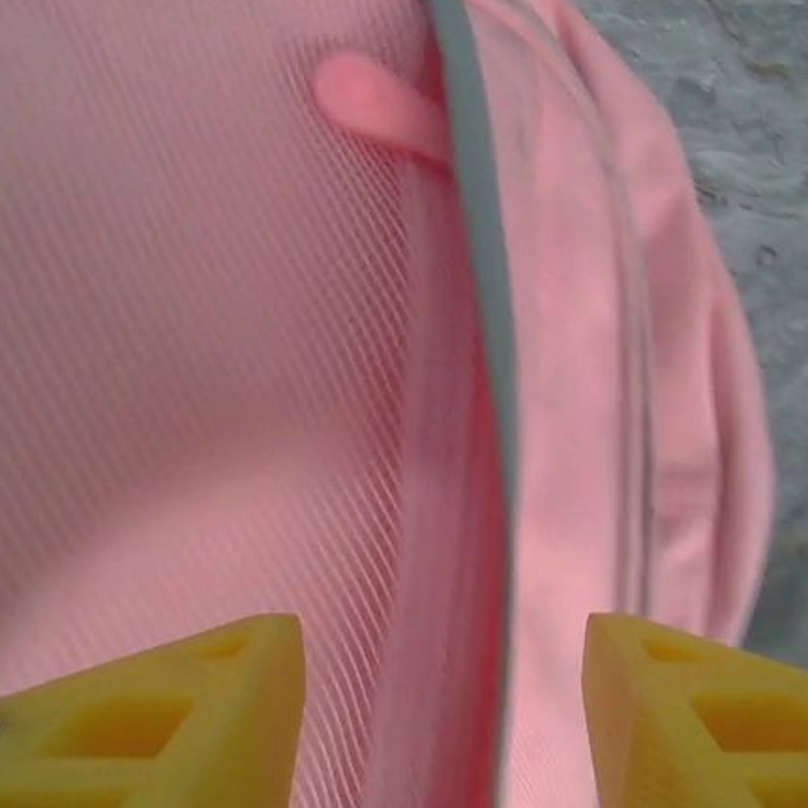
(1) left or right to line up w/ the bag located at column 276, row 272?
Solution: Left
(2) In this camera frame, is the bag above or below where the gripper is pointing, i.e. should it move up or down?
Solution: Up
(3) how much further does the gripper need to advance to be level with the bag
(in centimeters) No need to be exact. Don't use digits.
Solution: Four centimetres
